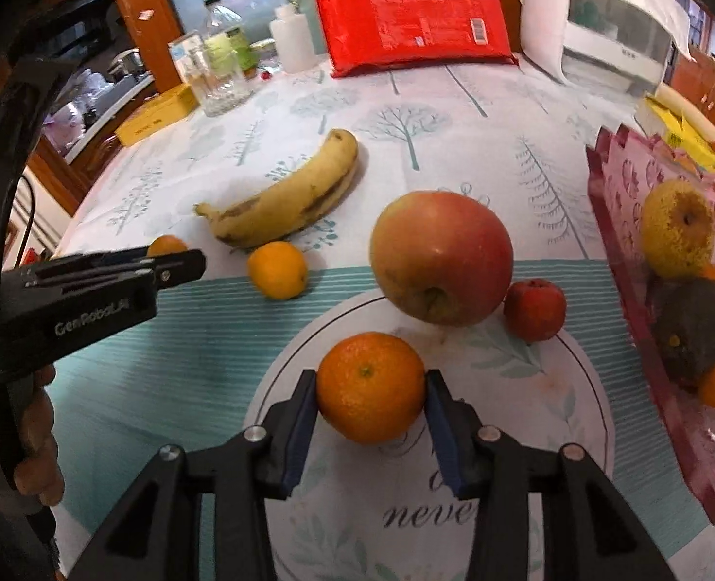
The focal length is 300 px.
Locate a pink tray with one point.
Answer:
(622, 218)

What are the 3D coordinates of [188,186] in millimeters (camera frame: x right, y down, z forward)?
(-178, -109, 262)

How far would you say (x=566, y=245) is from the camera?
165 mm

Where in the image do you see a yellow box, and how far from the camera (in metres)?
(156,114), 0.375 metres

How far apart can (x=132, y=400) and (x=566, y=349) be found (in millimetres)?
284

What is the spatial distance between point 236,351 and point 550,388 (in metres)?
0.178

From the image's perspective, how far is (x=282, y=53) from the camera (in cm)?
36.4

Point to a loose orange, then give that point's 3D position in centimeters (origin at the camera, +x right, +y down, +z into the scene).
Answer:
[277,270], at (-4.3, -1.1, 15.6)

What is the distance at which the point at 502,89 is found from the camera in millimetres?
284

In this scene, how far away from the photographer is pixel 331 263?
7.22 inches

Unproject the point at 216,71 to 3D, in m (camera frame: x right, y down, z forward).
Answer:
(-0.204, -0.313, 0.301)

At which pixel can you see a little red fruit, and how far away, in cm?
(535, 309), 11.9 cm

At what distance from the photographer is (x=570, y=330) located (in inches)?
5.42

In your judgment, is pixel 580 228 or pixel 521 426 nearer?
pixel 521 426

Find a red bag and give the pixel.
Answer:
(413, 19)

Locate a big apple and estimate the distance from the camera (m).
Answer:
[441, 258], 0.110 m

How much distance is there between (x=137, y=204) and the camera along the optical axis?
0.274 meters

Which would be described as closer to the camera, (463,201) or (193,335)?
(463,201)

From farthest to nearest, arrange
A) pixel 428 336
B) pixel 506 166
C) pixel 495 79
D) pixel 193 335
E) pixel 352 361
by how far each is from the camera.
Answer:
pixel 495 79 > pixel 506 166 > pixel 193 335 > pixel 428 336 > pixel 352 361

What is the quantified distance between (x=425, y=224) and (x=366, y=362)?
58 millimetres

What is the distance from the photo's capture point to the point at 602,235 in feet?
0.294

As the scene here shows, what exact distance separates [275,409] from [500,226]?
0.114 meters

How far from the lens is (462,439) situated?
7.3 cm
